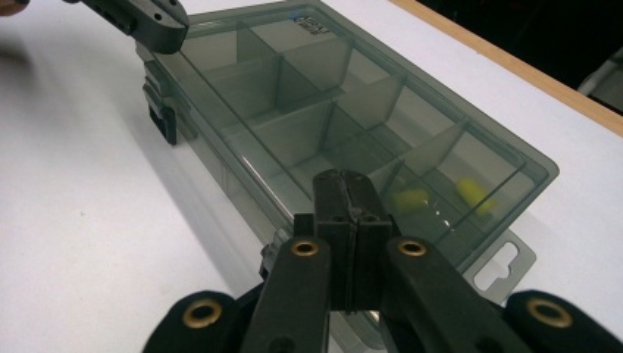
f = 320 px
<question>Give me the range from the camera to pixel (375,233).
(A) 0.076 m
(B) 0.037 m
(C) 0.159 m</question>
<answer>(A) 0.076 m</answer>
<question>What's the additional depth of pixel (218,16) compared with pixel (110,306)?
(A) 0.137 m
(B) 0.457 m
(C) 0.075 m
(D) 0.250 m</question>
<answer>(C) 0.075 m</answer>
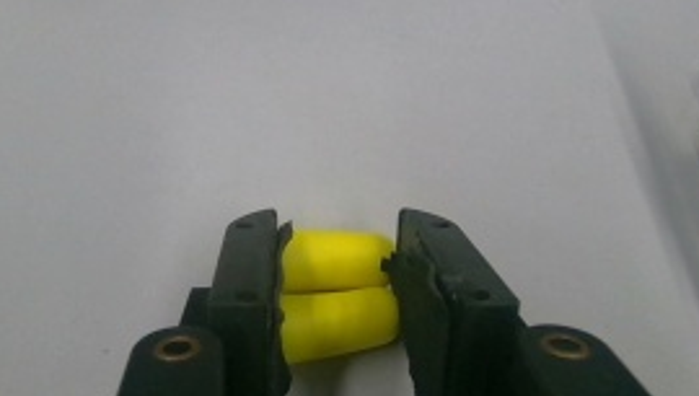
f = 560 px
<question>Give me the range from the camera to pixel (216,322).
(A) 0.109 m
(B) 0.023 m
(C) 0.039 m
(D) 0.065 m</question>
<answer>(D) 0.065 m</answer>
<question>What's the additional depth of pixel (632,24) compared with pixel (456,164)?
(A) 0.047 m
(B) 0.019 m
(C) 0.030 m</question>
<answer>(C) 0.030 m</answer>
